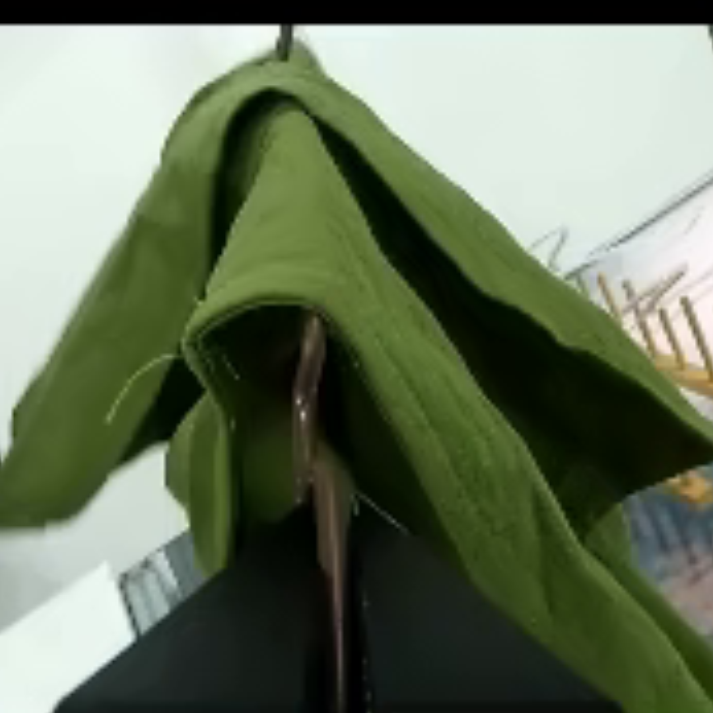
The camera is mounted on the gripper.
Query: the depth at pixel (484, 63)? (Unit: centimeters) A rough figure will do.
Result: 109 cm
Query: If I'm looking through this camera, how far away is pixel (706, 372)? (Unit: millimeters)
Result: 868 mm
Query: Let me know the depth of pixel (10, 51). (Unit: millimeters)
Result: 947 mm
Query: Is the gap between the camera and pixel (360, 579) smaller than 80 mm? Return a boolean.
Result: False
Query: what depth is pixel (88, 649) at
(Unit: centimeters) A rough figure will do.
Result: 100 cm
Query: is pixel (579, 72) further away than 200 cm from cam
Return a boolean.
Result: False
